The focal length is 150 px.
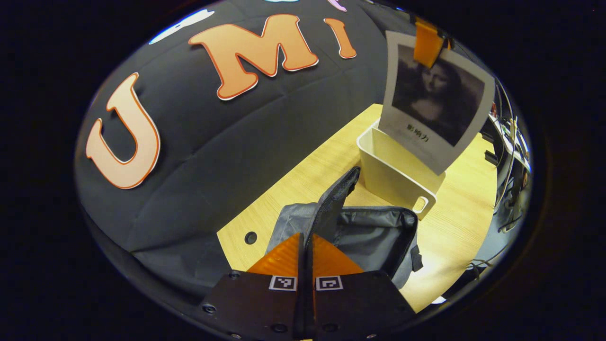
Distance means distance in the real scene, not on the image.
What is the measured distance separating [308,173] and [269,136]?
22.7 centimetres

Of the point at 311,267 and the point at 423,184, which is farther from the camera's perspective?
the point at 423,184

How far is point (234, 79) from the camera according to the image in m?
0.293

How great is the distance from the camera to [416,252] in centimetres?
23.4

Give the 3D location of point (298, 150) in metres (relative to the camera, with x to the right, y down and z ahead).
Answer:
(-0.016, -0.107, 0.614)

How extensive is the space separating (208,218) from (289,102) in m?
0.566

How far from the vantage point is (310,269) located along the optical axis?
0.257ft

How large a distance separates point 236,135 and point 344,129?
53.1 cm

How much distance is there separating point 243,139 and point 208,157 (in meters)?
0.122

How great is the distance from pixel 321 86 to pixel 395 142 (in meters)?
0.371

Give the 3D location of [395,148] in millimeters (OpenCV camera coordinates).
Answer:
(266, -80, 369)

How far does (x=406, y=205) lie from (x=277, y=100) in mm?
523

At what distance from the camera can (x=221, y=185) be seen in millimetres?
457

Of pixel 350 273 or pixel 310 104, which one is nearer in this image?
pixel 350 273

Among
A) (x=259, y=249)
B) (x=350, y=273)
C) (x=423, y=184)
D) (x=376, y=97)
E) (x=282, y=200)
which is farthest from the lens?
(x=376, y=97)

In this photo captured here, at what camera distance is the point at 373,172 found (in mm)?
364

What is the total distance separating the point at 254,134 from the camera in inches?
17.37

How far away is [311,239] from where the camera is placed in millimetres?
118

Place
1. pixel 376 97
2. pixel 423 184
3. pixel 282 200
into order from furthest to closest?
pixel 376 97 → pixel 282 200 → pixel 423 184

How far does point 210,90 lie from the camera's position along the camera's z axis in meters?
0.272

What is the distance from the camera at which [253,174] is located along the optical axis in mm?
526

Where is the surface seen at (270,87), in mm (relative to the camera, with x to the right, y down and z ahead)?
(-94, -292, 379)

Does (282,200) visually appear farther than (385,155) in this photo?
Yes
